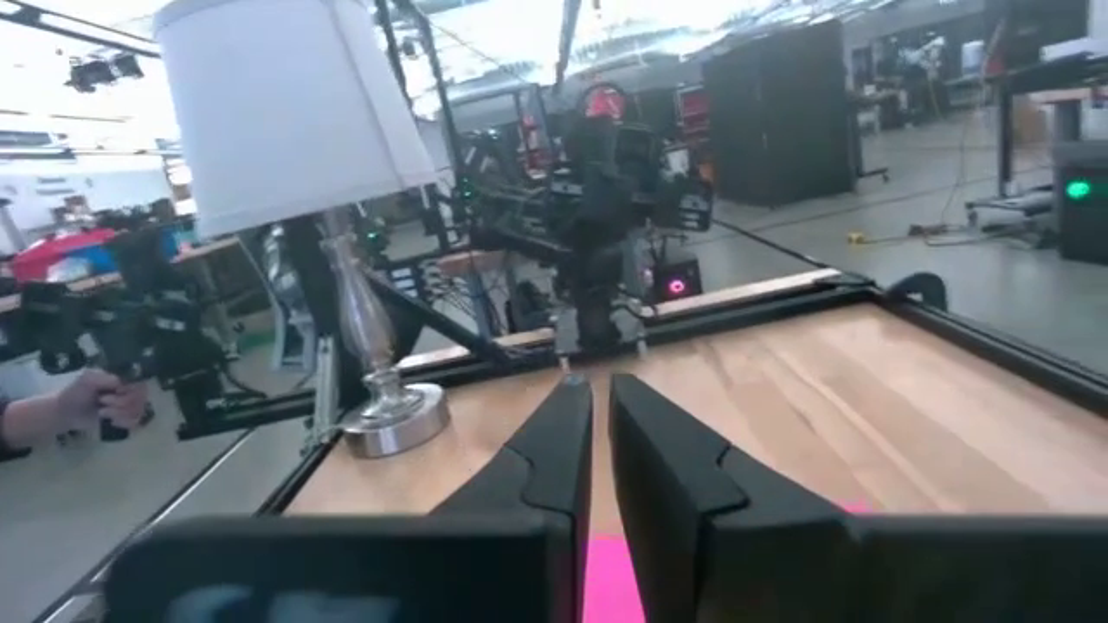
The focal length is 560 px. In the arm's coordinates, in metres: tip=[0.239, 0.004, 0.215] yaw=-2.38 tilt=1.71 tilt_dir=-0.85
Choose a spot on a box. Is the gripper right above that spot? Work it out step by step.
Box: pixel (606, 580)
Spot straight below the gripper: below the image
Offset right in the image ~ -0.020 m
Offset up in the image ~ 0.219 m
Image right, in the arm's axes = (cos(yaw), sin(yaw)) = (cos(-2.38), sin(-2.38)) = (-0.724, -0.690)
Image up, in the arm's axes = (-sin(yaw), cos(yaw)) = (0.690, -0.724)
Move = offset right * image right + offset up * image up = -0.020 * (-0.724, -0.690) + 0.219 * (0.690, -0.724) = (0.166, -0.145) m
New position = tip + move = (0.239, 0.004) + (0.166, -0.145) = (0.405, -0.141) m
Length of the move = sqrt(0.166**2 + (-0.145)**2) = 0.220 m
Lined up (within 0.02 m)? 0.220 >= 0.02, so no
